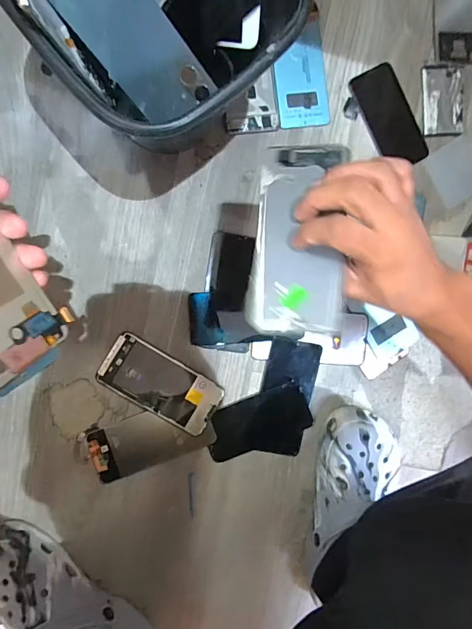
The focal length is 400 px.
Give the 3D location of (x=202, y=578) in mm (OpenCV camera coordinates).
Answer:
(-46, 366, 558)

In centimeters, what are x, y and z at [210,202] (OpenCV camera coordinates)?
(-3.3, -14.8, 53.1)

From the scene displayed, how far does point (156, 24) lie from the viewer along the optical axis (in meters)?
0.37

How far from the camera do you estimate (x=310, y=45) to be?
0.54 m

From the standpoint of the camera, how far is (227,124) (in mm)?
524

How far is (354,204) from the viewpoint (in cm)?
28.0

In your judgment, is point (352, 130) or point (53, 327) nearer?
point (53, 327)

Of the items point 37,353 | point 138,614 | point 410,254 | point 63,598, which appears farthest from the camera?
point 138,614

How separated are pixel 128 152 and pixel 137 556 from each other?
0.53m

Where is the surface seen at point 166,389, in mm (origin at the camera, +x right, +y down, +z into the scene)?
(-91, 98, 524)

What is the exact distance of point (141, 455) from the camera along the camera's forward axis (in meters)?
0.52

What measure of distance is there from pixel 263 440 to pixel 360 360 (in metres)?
0.17

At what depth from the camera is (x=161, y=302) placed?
0.52m

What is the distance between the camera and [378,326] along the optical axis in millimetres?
560

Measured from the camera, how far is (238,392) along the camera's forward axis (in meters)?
0.55

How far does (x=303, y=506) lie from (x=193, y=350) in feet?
0.87

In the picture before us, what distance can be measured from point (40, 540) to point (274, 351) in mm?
372

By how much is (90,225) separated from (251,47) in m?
0.28

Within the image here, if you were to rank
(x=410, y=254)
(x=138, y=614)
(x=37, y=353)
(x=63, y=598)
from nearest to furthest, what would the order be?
(x=37, y=353) → (x=410, y=254) → (x=63, y=598) → (x=138, y=614)

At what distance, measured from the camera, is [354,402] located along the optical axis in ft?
1.86

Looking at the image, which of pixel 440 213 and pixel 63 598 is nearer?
pixel 63 598

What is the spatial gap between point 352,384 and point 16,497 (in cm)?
46.3

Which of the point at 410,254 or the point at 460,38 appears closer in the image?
the point at 410,254
